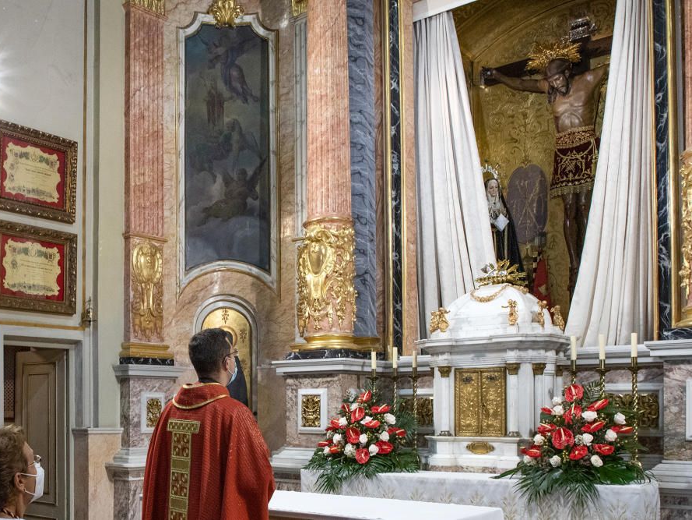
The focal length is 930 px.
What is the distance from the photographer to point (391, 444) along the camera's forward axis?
8.37m

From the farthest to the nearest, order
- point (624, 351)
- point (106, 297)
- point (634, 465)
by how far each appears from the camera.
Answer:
point (106, 297)
point (624, 351)
point (634, 465)

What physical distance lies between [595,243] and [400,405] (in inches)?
101

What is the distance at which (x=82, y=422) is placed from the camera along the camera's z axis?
963 centimetres

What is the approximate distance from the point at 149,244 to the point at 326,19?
314cm

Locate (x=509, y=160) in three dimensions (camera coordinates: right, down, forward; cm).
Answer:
(203, -123, 1156)

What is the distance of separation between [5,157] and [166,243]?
214cm

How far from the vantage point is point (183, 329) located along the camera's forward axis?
10632mm

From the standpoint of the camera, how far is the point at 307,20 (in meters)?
11.0

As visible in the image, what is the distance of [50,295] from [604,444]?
5617 millimetres

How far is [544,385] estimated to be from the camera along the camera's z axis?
8.06 meters

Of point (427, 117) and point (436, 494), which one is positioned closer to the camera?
point (436, 494)

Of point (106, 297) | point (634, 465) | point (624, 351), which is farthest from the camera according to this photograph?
point (106, 297)

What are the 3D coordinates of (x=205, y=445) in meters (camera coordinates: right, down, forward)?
(-0.71, 0.93, 4.66)

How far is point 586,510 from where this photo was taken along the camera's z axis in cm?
687

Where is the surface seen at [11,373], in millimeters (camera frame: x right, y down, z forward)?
(-3794, 1280, 10457)

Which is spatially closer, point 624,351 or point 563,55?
point 624,351

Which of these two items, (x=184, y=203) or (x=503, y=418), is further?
(x=184, y=203)

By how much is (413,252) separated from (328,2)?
9.42 ft

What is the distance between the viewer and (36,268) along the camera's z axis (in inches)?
366

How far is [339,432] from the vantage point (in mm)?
8446

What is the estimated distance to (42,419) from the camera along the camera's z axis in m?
9.89

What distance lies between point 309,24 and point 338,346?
11.7ft
